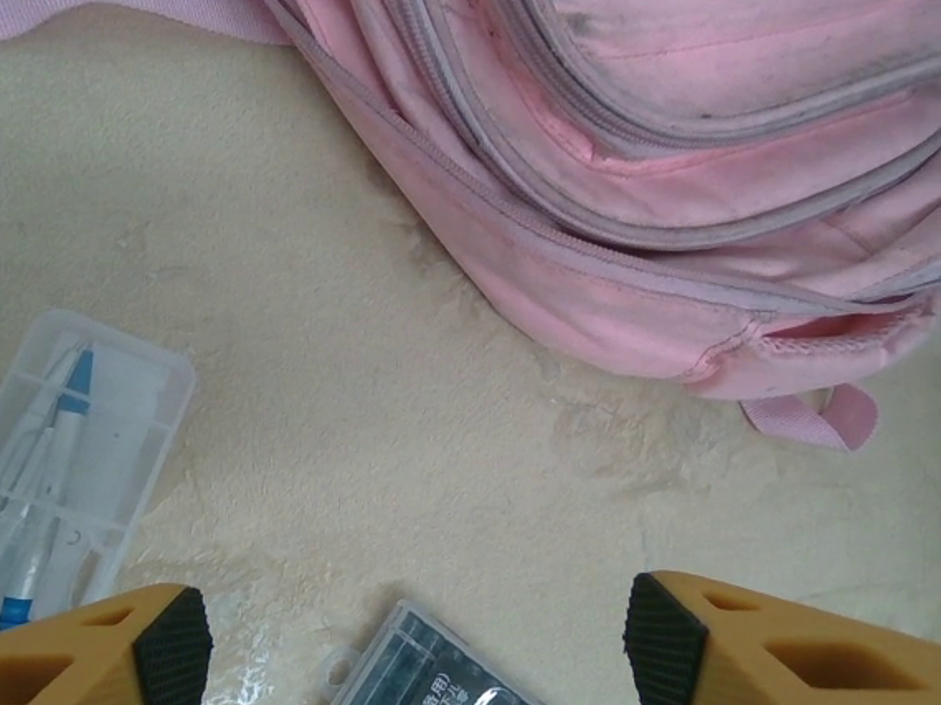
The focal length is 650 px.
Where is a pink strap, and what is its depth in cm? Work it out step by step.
Location: (847, 423)
Edge pixels: (763, 432), (877, 413)
Span in the image = √((877 - 763)² + (432 - 413)²) = 116 px
Physical span ≈ 4.9 cm
Distance = focal length × physical span / span in the image = 650 × 4.9 / 116 = 27.5 cm
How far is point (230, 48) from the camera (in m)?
0.205
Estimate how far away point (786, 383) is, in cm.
22.1
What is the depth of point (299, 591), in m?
0.187
